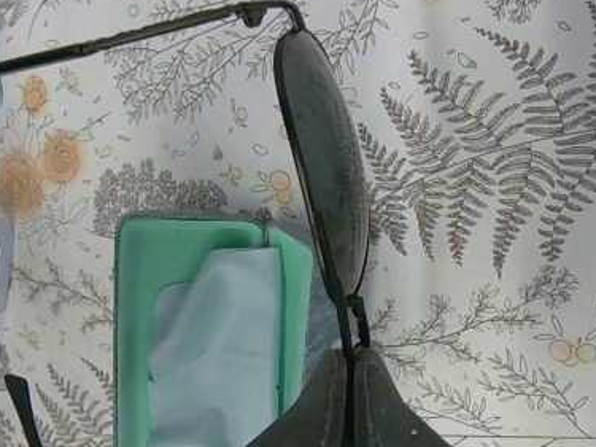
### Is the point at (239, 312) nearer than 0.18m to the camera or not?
No

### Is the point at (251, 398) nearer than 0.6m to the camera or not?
Yes

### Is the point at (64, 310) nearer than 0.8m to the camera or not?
Yes

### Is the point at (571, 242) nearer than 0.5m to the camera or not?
Yes

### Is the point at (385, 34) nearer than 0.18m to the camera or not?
No

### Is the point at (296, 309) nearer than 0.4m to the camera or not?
Yes

